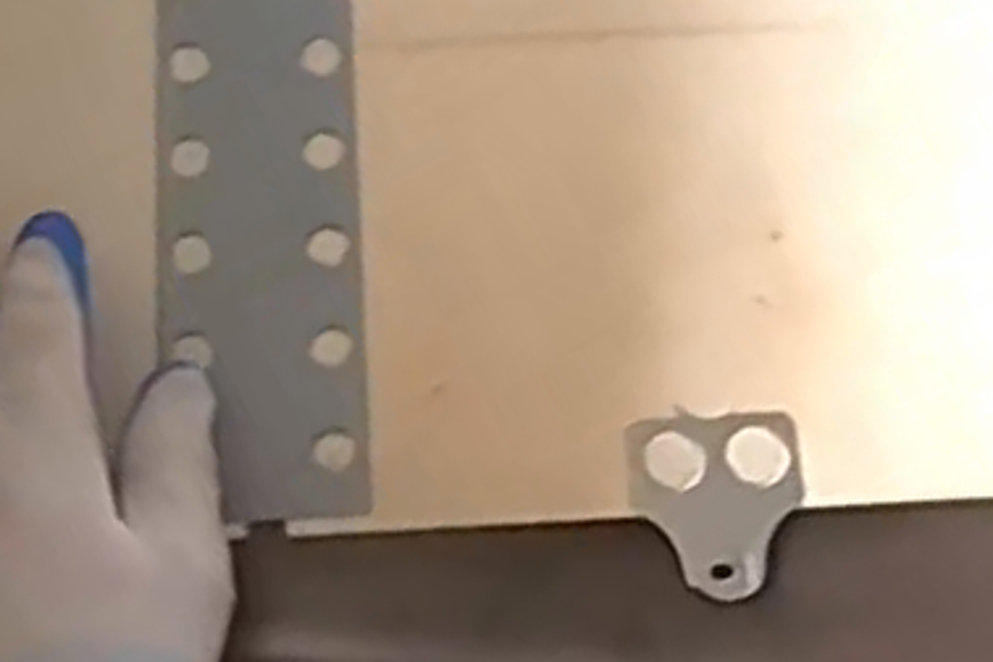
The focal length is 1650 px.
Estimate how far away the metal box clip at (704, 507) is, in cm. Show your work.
Edge pixels: (720, 415), (719, 603)
Real size ≈ 5.4 cm
Size in the image = √((720 - 719)² + (603 - 415)²) = 188 px
Depth = focal length · real size / size in the image = 1650 · 5.4 / 188 = 47.4 cm
